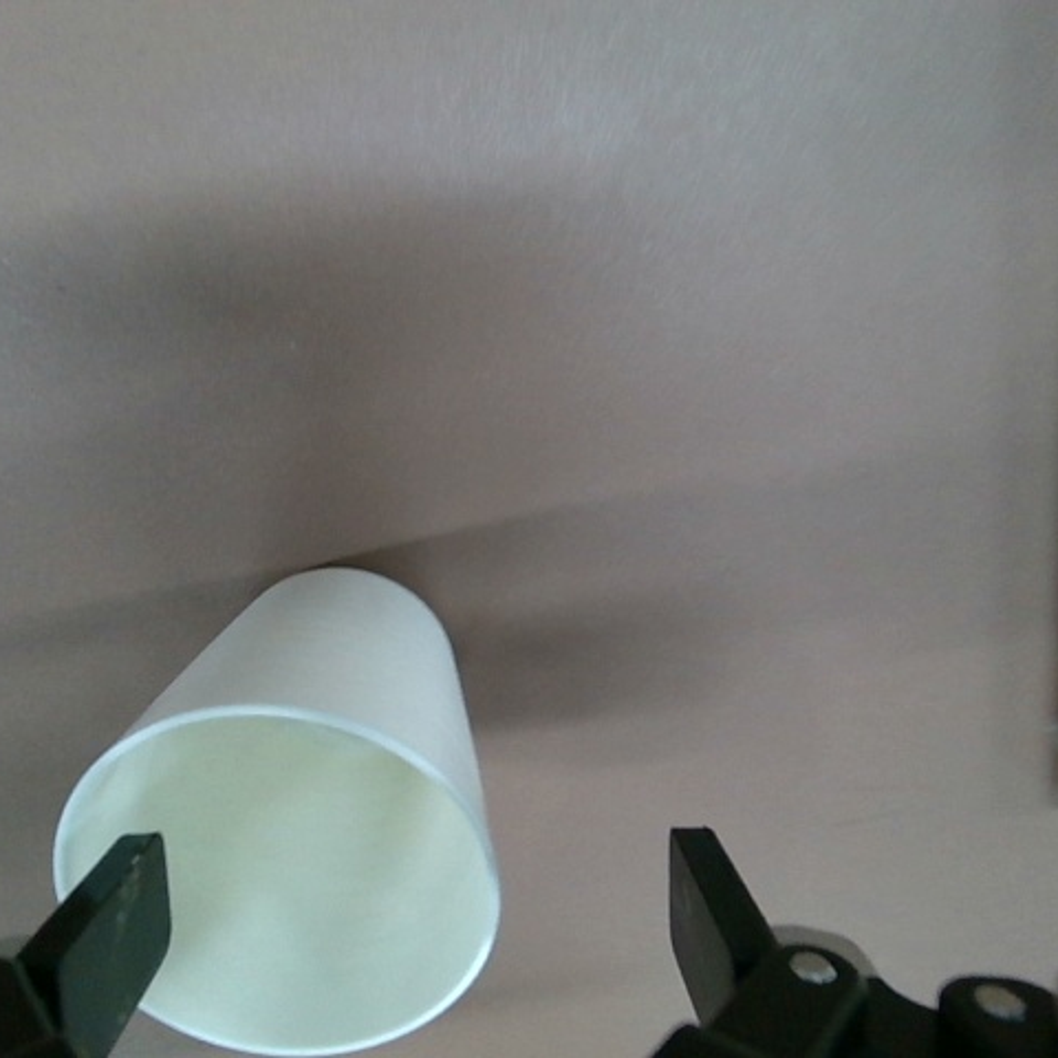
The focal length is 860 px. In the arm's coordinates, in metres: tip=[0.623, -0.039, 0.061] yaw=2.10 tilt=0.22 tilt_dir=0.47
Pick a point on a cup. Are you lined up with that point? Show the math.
Cup: at (360, 726)
Where the gripper would land: (433, 683)
Gap right in the image ≈ -0.006 m
Gap up in the image ≈ 0.039 m, after correcting for the viewing angle (in raw pixels, the point is below the landing spot)
Image right, in the arm's axes = (cos(yaw), sin(yaw)) = (cos(2.10), sin(2.10)) = (-0.505, 0.863)
Image up, in the arm's axes = (-sin(yaw), cos(yaw)) = (-0.863, -0.505)
Move = gap right × image right + gap up × image up = -0.006 × (-0.505, 0.863) + 0.039 × (-0.863, -0.505) = (-0.031, -0.025) m
New position = tip + move = (0.623, -0.039) + (-0.031, -0.025) = (0.592, -0.064) m
Distance to move = √((-0.031)² + (-0.025)²) = 0.040 m
Lined up (within 0.02 m)? 0.040 ≥ 0.02, so no
